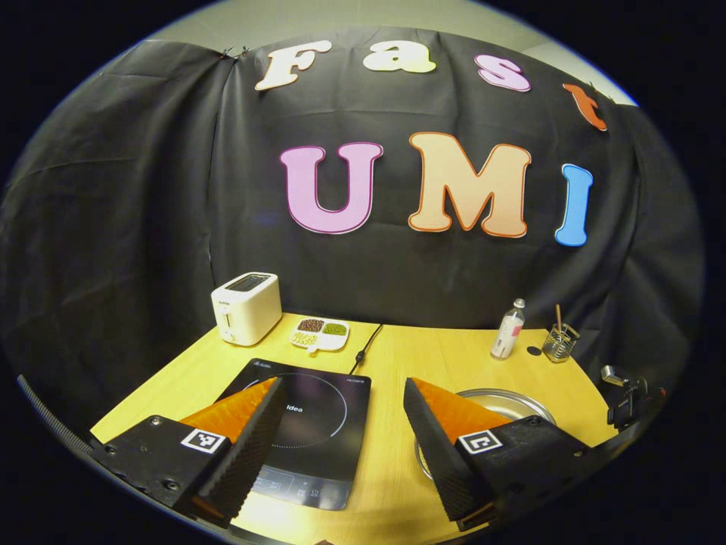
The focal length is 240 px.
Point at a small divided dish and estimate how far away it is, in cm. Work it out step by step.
Location: (320, 334)
Endpoints: (291, 333), (348, 337)
Apparent size = √((348 - 291)² + (337 - 333)²) = 57 px
Physical size ≈ 15.9 cm
Depth = focal length · physical size / apparent size = 240 · 15.9 / 57 = 66.9 cm
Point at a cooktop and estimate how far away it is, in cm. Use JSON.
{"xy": [308, 424], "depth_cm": 31.6}
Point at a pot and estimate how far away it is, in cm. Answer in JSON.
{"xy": [504, 400], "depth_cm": 31.6}
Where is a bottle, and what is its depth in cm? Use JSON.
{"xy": [507, 331], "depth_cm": 49.4}
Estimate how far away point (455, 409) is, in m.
0.099
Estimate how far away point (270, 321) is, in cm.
66.2
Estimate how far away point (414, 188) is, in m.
0.563
